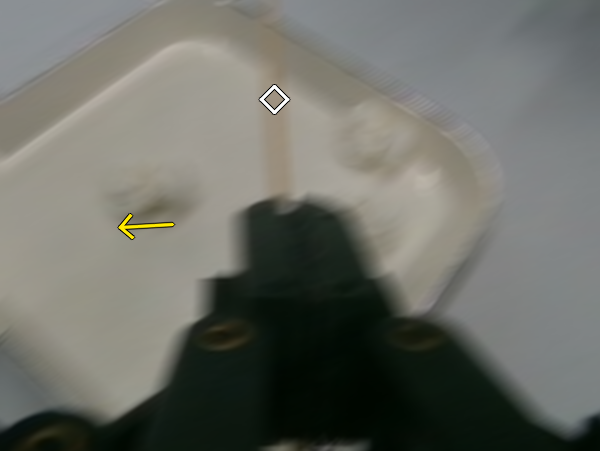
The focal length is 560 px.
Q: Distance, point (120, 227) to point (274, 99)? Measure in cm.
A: Roughly 7.9 cm in a straight line.
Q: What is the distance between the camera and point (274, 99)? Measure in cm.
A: It's roughly 21.6 cm from the lens.
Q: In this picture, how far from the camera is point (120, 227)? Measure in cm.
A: About 18.0 cm.
